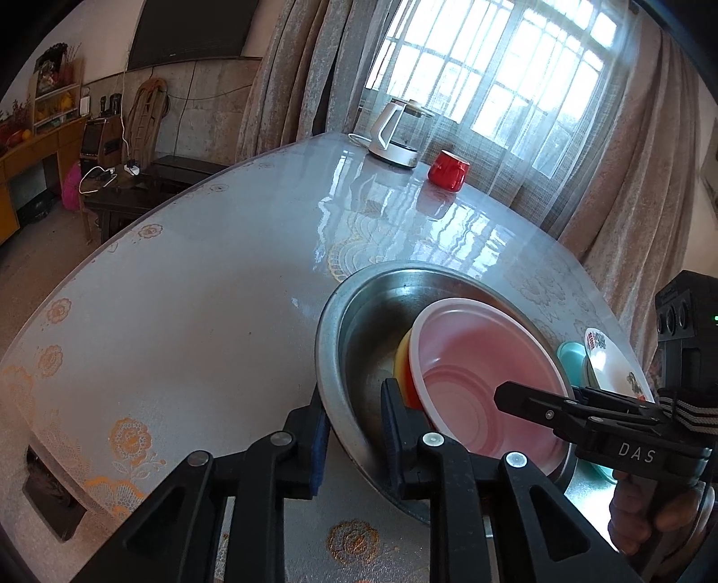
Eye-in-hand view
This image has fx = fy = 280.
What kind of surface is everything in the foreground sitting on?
They are on a glossy, pale table surface decorated with golden flower patterns.
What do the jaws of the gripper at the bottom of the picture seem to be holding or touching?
The jaws are on either side of the steel basin's rim, seemingly gripping it.
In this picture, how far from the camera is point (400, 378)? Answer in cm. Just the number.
12.6
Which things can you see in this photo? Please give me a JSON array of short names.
["steel basin", "pink bowl", "yellow-orange item beneath the pink bowl", "white patterned dish", "teal dish", "red mug", "electric kettle", "table", "curtains", "window", "wall-mounted screen", "wooden chair", "black grippers", "hand"]
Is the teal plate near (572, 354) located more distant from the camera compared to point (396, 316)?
Yep
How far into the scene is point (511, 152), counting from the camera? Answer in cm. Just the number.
87.0
